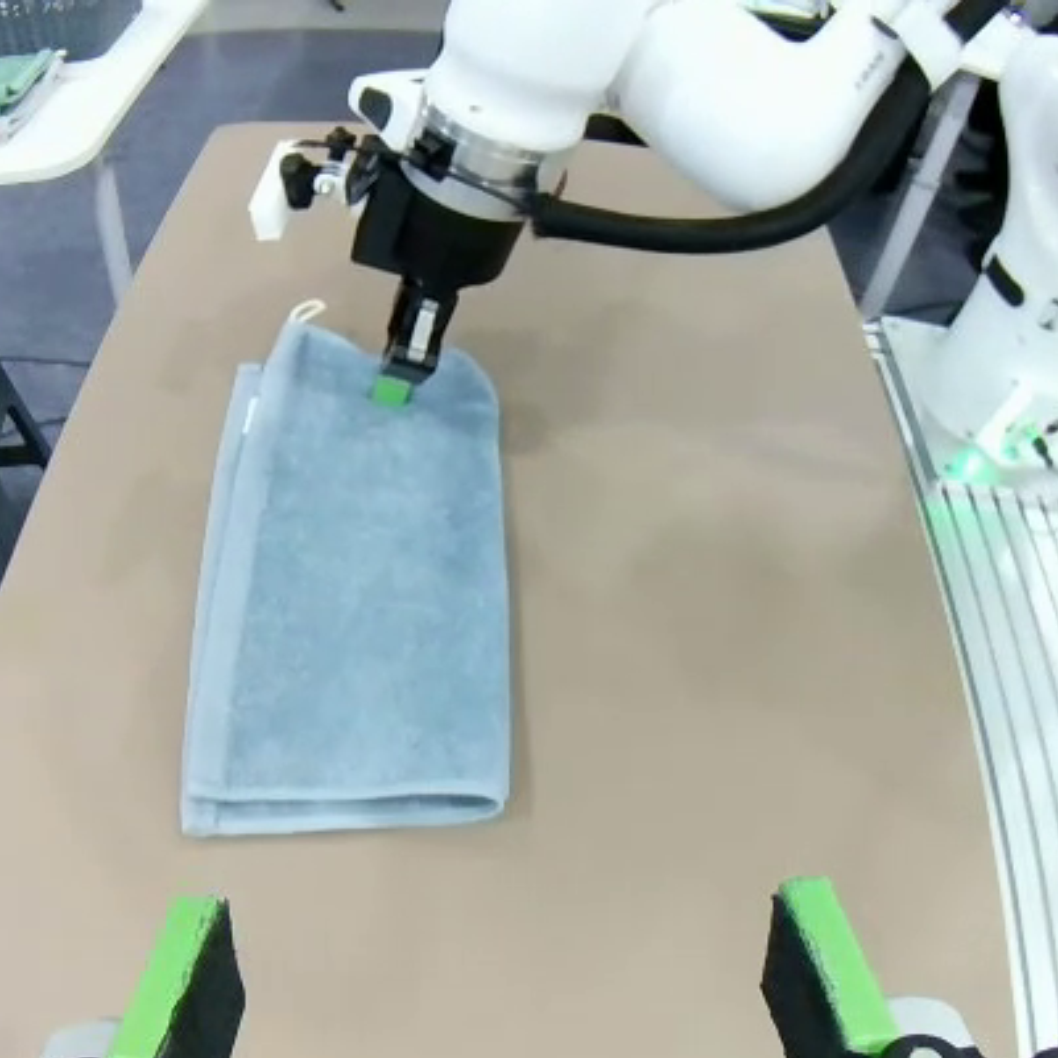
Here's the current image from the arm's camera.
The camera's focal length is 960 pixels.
1. Width of the towel at (x=349, y=684) please. (Unit: centimeters)
17.8
